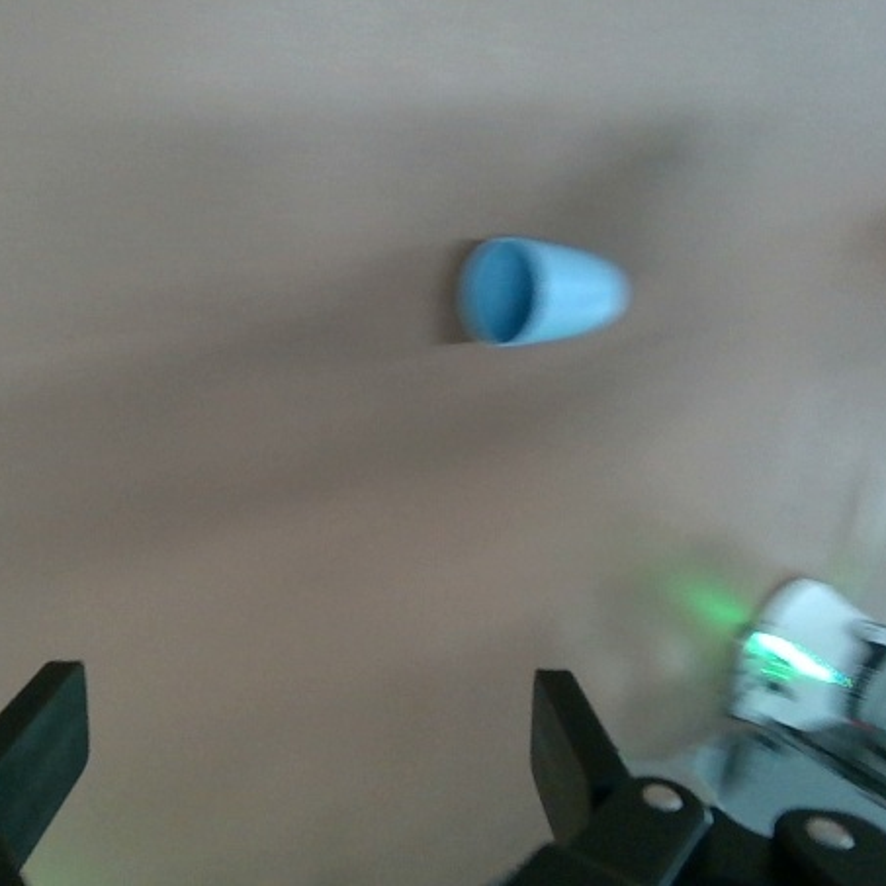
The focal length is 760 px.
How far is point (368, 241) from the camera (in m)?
0.525
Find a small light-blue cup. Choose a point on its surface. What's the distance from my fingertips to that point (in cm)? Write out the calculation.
Where the fingertips would meet: at (310, 711), depth ≈ 16.4 cm
Small light-blue cup: at (529, 290), depth ≈ 58.1 cm
Forward = object depth − fingertip depth = 58.1 − 16.4 = 41.7 cm
Right of the fingertips ≈ 14.1 cm
Down from the fingertips ≈ -16.5 cm
Distance = √(forward² + right² + down²) = √(41.7² + 14.1² + (-16.5)²) = 47.0 cm
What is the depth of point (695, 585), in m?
0.922
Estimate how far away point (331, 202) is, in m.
0.501
